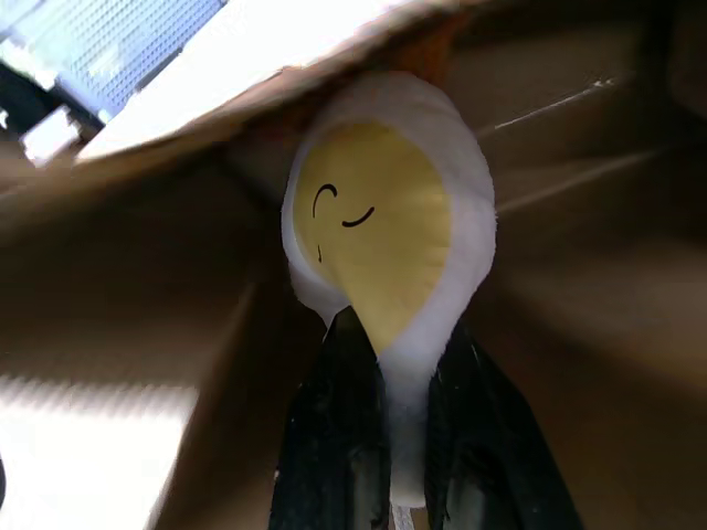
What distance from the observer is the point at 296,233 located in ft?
0.314

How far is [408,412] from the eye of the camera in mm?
70

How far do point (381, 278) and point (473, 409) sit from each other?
2.3cm

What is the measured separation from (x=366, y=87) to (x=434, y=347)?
0.056 meters

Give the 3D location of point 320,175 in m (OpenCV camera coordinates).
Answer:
(-0.005, -0.017, 0.083)

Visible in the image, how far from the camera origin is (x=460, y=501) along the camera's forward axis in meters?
0.062

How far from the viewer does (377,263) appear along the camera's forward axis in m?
0.070

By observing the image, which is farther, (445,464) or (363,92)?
(363,92)

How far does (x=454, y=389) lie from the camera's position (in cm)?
6.4

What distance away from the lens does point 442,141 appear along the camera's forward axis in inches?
2.85

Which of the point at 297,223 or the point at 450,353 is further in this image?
the point at 297,223

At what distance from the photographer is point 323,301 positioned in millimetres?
101

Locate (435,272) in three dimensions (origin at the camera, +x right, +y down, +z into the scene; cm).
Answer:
(1.3, 0.1, 6.5)

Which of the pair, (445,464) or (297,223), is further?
(297,223)

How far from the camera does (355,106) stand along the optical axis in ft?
0.276

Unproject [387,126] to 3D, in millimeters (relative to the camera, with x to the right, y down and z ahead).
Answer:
(7, -24, 75)

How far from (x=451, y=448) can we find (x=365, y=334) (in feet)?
0.070

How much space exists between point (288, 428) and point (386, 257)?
29 millimetres

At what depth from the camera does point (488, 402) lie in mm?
63

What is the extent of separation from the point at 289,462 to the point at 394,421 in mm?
19

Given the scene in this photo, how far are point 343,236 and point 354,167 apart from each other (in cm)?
1.2
